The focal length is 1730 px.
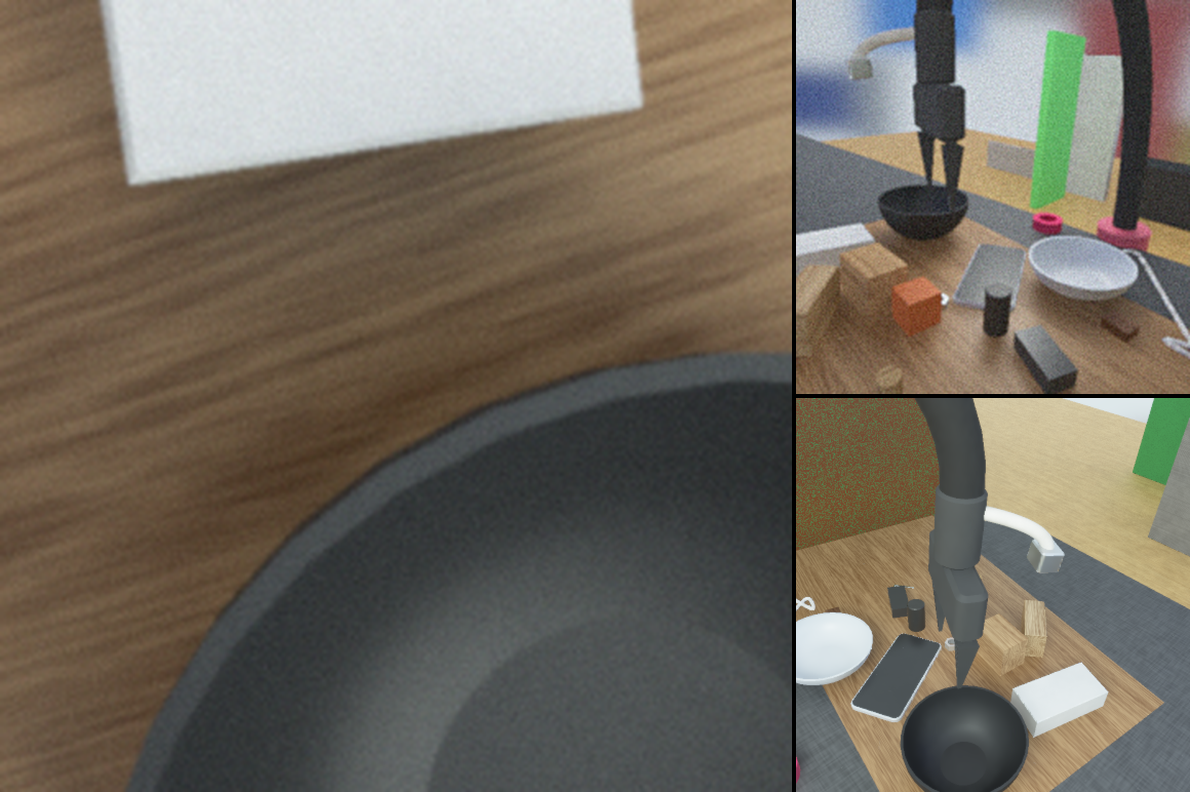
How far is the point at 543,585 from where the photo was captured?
243 millimetres

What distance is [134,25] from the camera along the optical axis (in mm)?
199

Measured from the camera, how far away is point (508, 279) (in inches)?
9.53

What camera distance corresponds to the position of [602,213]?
9.53 inches

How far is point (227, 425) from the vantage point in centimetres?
24.1

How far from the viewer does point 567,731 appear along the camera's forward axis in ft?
0.813

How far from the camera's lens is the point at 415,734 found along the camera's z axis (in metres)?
0.245

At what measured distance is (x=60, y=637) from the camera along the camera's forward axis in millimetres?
243

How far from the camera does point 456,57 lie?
20.4 centimetres
